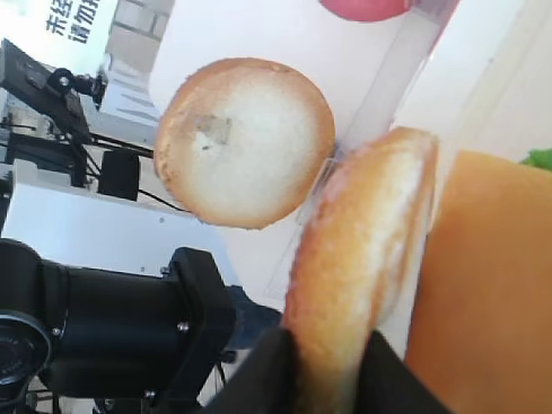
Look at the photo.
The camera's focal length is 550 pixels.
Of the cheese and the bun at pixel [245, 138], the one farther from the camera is the bun.
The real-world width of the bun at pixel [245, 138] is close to 87 mm.
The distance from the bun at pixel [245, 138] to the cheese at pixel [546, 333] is 190 mm.
